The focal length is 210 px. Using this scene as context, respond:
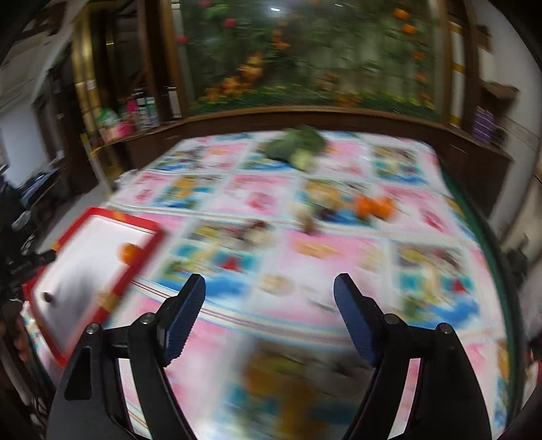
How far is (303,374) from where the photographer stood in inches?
5.28

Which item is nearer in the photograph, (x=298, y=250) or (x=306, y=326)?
(x=306, y=326)

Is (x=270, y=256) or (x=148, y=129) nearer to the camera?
(x=270, y=256)

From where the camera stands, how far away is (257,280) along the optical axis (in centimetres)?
21.2

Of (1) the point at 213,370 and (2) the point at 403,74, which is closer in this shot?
(1) the point at 213,370

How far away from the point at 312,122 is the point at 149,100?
129.6 centimetres

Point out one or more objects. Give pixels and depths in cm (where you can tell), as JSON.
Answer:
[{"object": "green leafy vegetable", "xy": [295, 147], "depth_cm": 37.1}, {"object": "small dark brown date-like fruit", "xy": [47, 297]}]

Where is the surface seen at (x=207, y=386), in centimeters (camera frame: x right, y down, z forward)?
(-5.1, 13.6, 12.9)

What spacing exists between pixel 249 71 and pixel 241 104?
22.1 centimetres

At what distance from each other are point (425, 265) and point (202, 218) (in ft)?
1.024

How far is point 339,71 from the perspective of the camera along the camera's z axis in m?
0.894

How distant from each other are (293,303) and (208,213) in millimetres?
194

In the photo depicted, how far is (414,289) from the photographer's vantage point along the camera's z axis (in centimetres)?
17.3

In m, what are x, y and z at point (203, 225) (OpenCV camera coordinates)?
(-0.095, 0.003, 0.292)

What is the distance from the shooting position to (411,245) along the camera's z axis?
0.218 m

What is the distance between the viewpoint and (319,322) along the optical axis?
0.169 m

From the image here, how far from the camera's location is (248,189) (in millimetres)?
354

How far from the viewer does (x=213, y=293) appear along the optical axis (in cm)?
20.4
